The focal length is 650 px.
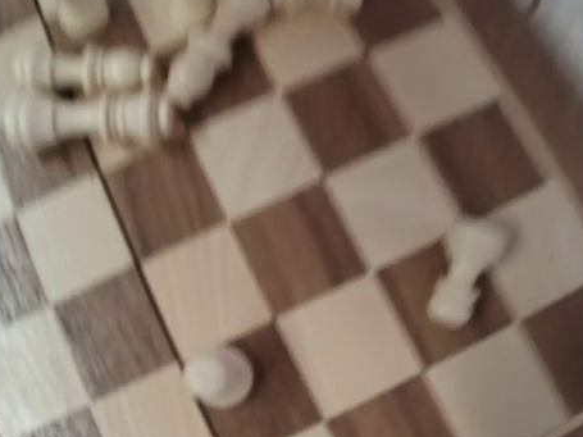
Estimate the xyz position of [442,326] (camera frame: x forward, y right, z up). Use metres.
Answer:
(0.173, 0.041, -0.029)

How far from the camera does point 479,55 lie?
0.194 m

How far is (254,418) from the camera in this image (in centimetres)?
17.0

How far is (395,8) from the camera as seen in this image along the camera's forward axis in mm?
200

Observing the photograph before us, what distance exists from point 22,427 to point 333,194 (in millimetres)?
111

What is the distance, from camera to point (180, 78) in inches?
7.27

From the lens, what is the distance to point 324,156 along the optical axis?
188 millimetres

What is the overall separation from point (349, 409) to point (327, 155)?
72 mm

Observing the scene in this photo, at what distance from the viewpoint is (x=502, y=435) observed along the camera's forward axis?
165 millimetres

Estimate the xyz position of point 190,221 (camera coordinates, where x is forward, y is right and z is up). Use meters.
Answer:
(0.185, -0.029, -0.001)

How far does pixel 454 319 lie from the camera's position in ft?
0.543

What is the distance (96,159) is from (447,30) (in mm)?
115

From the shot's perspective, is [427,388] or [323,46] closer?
[427,388]

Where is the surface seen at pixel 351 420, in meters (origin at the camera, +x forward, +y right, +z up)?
(0.168, 0.016, -0.054)

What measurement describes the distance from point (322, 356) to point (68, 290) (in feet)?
0.245

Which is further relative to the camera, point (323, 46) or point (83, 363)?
point (323, 46)

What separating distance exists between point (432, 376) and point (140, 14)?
0.143 metres

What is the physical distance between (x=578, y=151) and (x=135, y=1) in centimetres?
14.8

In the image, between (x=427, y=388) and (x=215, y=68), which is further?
(x=215, y=68)

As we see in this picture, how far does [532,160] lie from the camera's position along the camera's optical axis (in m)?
0.184

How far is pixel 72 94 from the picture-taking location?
19.6 centimetres
